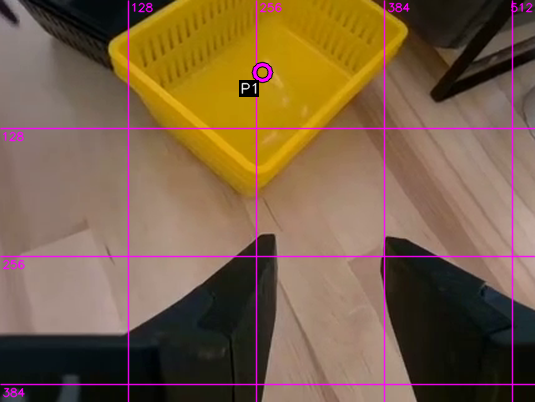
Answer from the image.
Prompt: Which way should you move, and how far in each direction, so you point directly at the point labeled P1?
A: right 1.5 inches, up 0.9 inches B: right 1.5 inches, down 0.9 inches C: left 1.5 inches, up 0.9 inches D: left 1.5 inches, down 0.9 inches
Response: C

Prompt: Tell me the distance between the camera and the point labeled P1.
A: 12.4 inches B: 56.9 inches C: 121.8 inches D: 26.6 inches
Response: A

